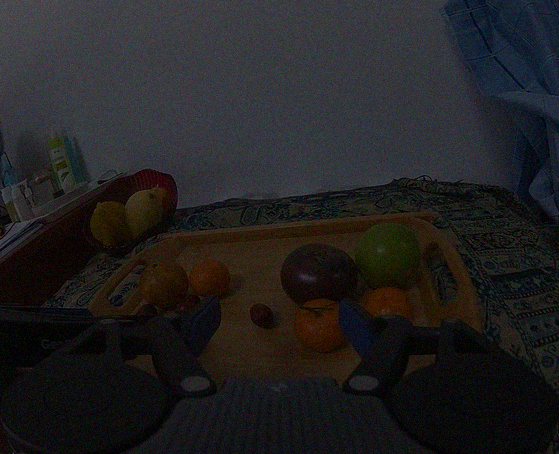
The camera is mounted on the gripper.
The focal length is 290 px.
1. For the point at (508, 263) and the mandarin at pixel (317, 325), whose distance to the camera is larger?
Farther: the point at (508, 263)
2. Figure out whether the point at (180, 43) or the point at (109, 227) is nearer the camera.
That's the point at (109, 227).
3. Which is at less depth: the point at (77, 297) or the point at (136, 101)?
The point at (77, 297).
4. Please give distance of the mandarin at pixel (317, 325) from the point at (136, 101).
71.8 centimeters
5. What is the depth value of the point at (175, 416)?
Maybe 4.4 centimeters.
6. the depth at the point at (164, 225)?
About 50.2 centimeters.
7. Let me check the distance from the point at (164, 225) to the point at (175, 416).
Close to 49.8 centimeters.
